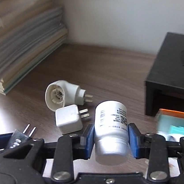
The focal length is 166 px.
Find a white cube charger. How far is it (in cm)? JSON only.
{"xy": [68, 118], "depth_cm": 26.1}
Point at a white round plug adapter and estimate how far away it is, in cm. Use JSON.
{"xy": [60, 95], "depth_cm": 31.0}
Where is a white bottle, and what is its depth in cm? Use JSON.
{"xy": [111, 132], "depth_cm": 11.9}
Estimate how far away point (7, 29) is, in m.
0.334
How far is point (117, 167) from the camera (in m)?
0.216
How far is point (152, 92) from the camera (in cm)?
24.2
